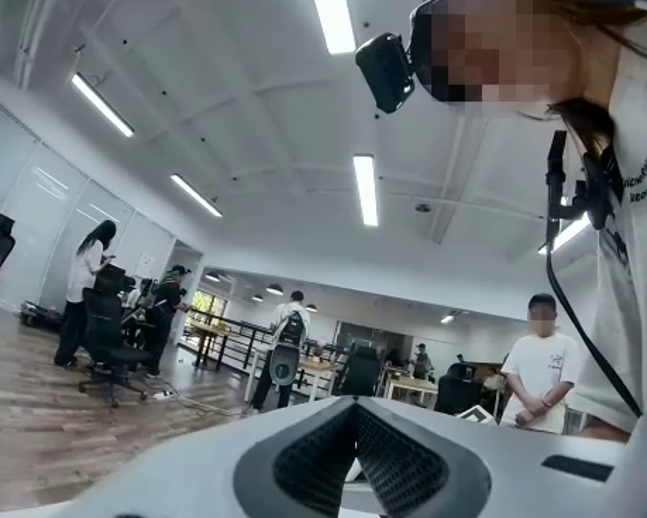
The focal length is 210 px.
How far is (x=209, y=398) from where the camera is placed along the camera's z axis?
2269mm

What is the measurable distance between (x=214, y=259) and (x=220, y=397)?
3.719 metres

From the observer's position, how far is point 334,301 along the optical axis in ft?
17.785

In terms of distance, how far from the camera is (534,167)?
189.4cm

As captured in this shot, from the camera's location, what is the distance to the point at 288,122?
9.854 ft

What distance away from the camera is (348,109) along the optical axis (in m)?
2.558

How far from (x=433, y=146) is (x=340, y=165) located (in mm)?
1522

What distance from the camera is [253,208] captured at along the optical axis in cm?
544.8

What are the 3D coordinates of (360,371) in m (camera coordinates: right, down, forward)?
(0.554, 1.784, 3.019)

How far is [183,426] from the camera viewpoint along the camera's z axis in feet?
4.627

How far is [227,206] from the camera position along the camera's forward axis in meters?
5.566

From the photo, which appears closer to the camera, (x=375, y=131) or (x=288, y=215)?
(x=375, y=131)

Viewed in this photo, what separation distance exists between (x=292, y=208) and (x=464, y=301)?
13.774 ft

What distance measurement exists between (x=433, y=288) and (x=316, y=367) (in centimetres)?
258.9

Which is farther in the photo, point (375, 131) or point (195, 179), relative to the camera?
point (195, 179)

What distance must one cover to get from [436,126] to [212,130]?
3.525m

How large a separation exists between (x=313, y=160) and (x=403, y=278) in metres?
2.689

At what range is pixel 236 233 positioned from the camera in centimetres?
542.4

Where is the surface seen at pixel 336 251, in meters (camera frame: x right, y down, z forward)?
(0.260, -0.151, 4.439)

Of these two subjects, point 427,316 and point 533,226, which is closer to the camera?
point 533,226

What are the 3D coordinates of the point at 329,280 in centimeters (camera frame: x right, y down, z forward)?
(10.9, 42.1, 425.1)
